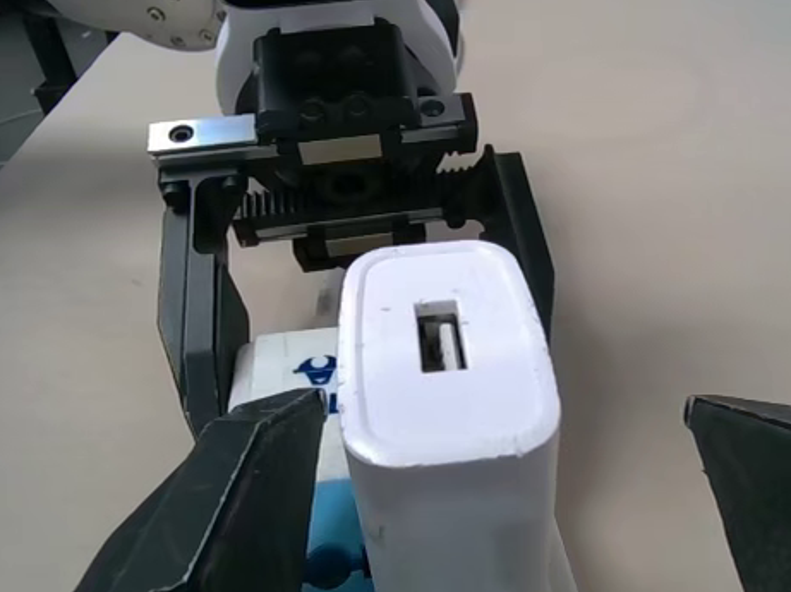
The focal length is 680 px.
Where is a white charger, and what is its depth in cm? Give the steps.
Location: (448, 385)
Opposite edges: (350, 468), (556, 447)
Span in the image = √((556 - 350)² + (468 - 447)²) = 207 px
Physical span ≈ 2.5 cm
Distance = focal length × physical span / span in the image = 680 × 2.5 / 207 = 8.2 cm
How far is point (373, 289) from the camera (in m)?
0.104
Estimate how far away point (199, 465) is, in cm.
7.3
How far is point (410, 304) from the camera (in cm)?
10.1
